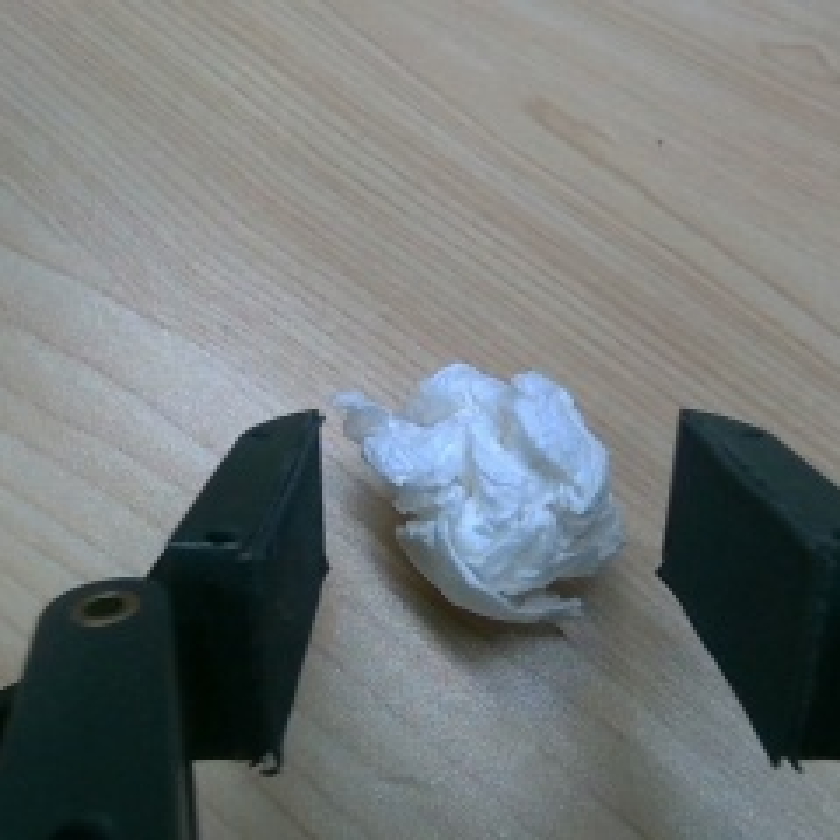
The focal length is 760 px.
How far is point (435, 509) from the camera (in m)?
0.100
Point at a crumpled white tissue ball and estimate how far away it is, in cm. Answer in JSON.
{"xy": [498, 491], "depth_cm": 9.7}
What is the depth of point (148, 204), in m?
0.151
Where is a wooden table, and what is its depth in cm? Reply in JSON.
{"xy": [827, 211], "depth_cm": 15.8}
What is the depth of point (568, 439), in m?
0.098
